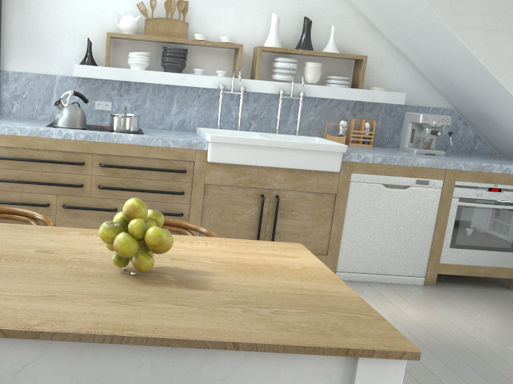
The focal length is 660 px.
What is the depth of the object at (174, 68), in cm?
536.1
